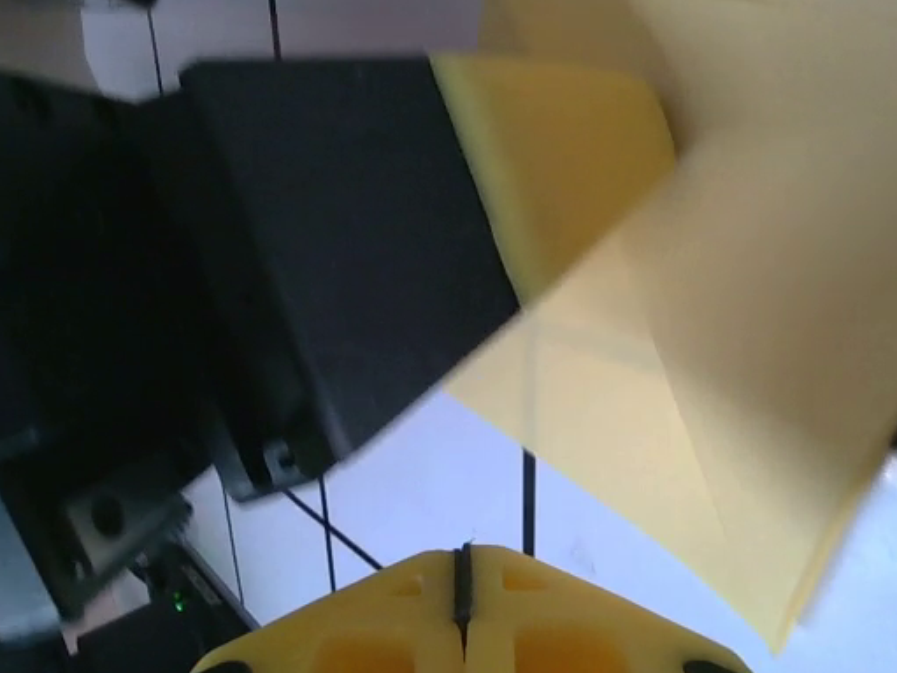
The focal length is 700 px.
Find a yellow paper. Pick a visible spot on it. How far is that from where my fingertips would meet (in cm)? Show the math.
Where the fingertips would meet: at (464, 587), depth ≈ 9.3 cm
Yellow paper: at (720, 371), depth ≈ 11.6 cm
Forward = object depth - fingertip depth = 11.6 - 9.3 = 2.3 cm
Right of the fingertips ≈ 4.3 cm
Down from the fingertips ≈ -2.8 cm
Total distance = √(forward² + right² + down²) = √(2.3² + 4.3² + (-2.8)²) = 5.6 cm
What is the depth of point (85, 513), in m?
0.087
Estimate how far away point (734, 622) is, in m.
0.126
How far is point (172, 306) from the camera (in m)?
0.102
